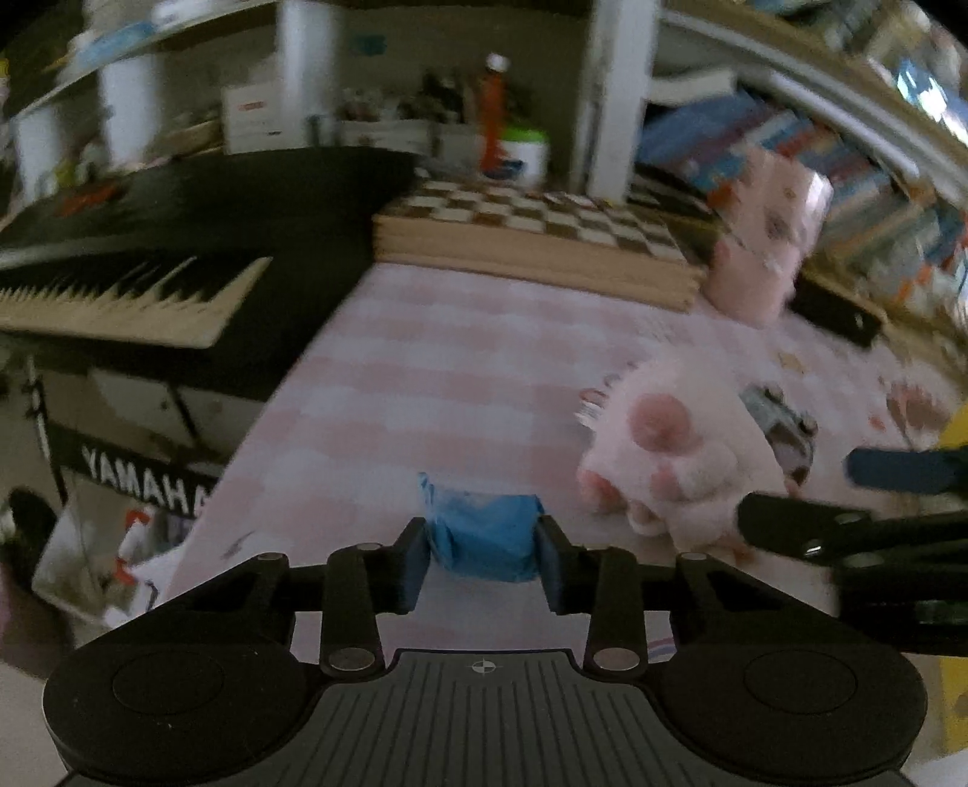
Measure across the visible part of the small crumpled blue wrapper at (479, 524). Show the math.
Actual span ≈ 2.9 cm
Endpoints: (470, 576), (486, 493)
Apparent span = sqrt((486 - 470)^2 + (576 - 493)^2) = 85 px
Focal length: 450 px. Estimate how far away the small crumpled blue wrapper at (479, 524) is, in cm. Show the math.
Depth = focal length * actual span / apparent span = 450 * 2.9 / 85 = 15.4 cm
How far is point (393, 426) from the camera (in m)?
0.24
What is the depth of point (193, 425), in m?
0.94
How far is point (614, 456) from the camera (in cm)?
18.8
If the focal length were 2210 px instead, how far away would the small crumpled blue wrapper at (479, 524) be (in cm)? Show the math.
Depth = focal length * actual span / apparent span = 2210 * 2.9 / 85 = 75.4 cm
